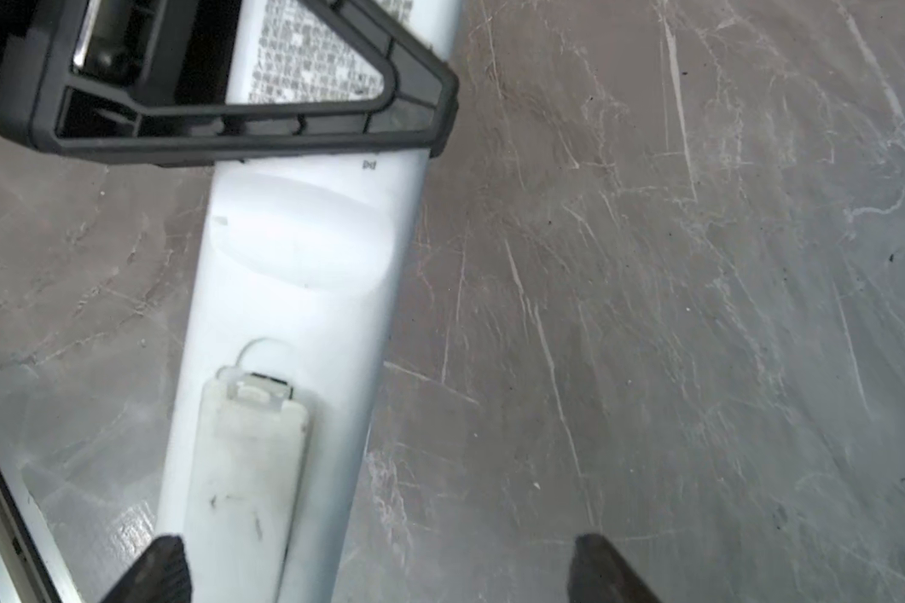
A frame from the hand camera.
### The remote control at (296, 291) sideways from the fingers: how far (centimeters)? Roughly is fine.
left: 2 cm

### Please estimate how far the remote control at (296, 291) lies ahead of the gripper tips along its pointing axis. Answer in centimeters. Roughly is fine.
approx. 5 cm

